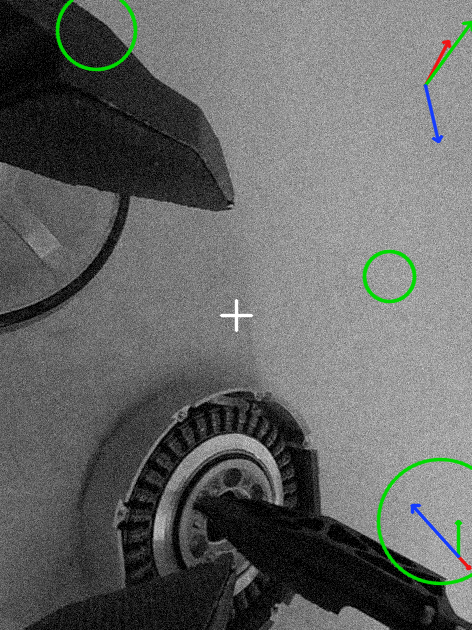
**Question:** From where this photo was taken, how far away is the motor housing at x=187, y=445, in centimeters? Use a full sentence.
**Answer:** The distance from the camera to the motor housing at x=187, y=445 is 13 cm.

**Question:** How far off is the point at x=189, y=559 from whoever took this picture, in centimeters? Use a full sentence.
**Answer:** Looking through the camera, the point at x=189, y=559 is about 13 cm away.

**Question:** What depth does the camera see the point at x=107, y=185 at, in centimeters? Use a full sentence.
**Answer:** In this image, the depth of the point at x=107, y=185 is roughly 9 cm.

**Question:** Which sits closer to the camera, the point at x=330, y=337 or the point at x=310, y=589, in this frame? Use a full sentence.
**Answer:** For the point at x=330, y=337 versus the point at x=310, y=589, closer to the camera is the point at x=310, y=589.

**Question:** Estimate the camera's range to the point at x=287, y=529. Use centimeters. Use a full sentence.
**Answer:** From the viewpoint of this photo, the point at x=287, y=529 is 13 cm away.

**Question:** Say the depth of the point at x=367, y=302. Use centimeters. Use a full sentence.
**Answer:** In camera coordinates, the point at x=367, y=302 has a depth of 22 cm.

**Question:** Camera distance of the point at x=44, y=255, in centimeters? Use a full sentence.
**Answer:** The camera sees the point at x=44, y=255 at a depth of 9 cm.

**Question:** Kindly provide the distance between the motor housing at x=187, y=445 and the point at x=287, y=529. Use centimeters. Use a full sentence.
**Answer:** The vector from the motor housing at x=187, y=445 to the point at x=287, y=529 has a length of 3 cm.

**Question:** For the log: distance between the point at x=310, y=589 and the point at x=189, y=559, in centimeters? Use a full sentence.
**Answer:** The point at x=310, y=589 and the point at x=189, y=559 sit about 3 cm from each other.

